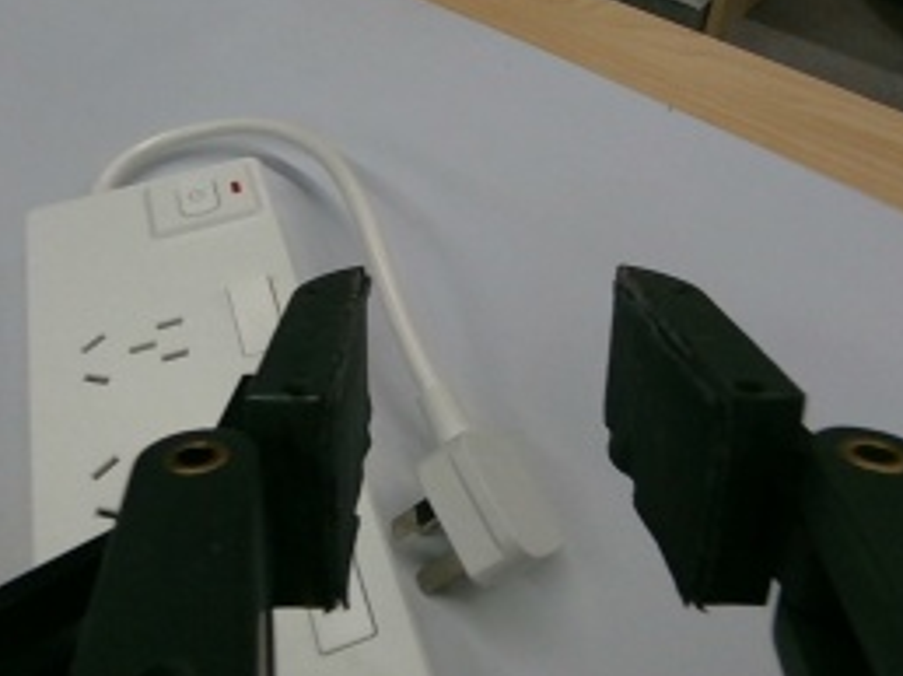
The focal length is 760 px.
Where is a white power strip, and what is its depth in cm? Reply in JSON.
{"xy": [162, 281], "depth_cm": 24.7}
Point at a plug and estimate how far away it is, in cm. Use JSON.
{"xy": [484, 509], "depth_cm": 18.4}
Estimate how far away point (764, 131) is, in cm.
36.1
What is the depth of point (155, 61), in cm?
37.3
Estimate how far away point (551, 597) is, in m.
0.204
